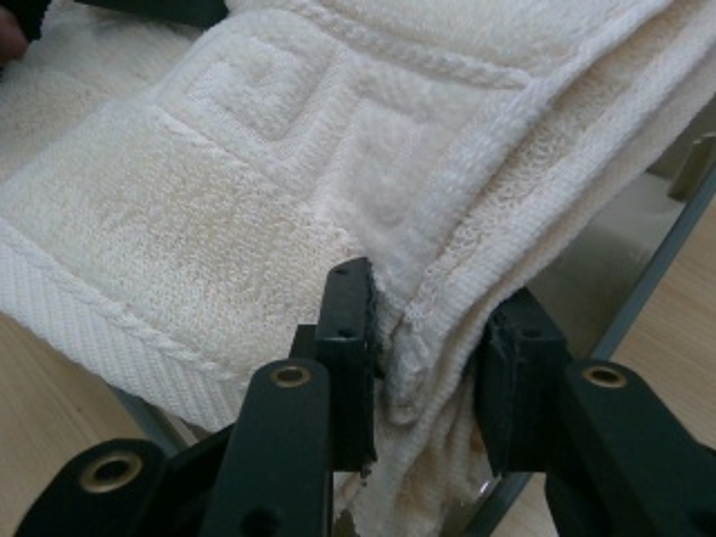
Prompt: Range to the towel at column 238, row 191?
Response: around 105 mm

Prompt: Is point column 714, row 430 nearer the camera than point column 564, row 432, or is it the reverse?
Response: point column 564, row 432

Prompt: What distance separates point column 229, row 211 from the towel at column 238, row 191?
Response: around 5 mm

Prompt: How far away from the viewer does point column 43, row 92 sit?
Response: around 136 mm

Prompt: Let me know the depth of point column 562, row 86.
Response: around 74 mm

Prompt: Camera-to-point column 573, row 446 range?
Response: around 66 mm

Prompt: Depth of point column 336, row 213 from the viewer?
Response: around 99 mm

